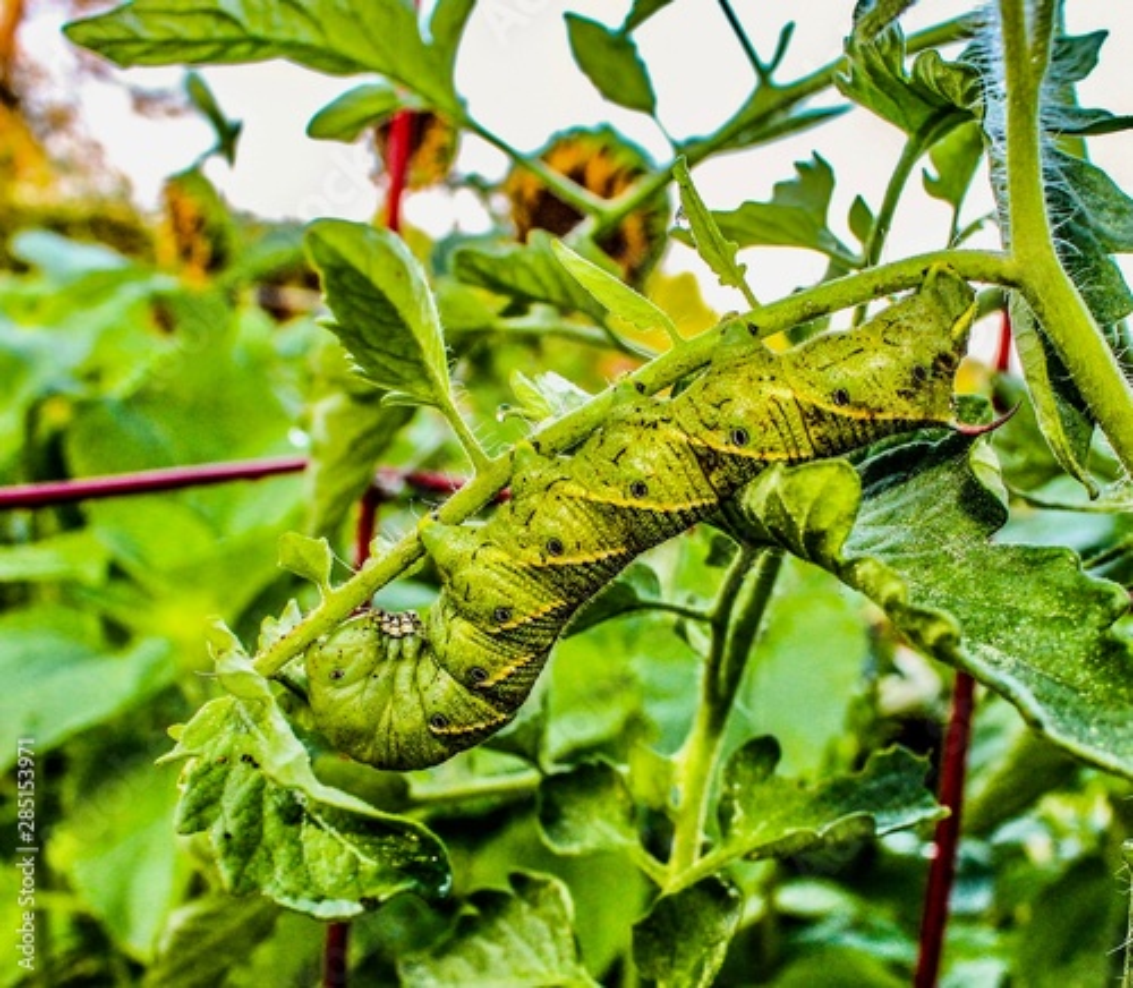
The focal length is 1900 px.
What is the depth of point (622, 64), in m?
0.255
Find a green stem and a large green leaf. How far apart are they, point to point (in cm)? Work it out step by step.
Green stem: pixel (603, 402), depth ≈ 17.1 cm
Large green leaf: pixel (288, 812), depth ≈ 16.9 cm
Offset in the image plane ≈ 4.6 cm
Depth offset = 17.1 - 16.9 = 0.2 cm
Straight-line distance = sqrt(offset in the image plane^2 + depth offset^2) = sqrt(4.6^2 + 0.2^2) = 4.6 cm
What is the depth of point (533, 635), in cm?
19.2
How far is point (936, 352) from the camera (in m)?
0.180
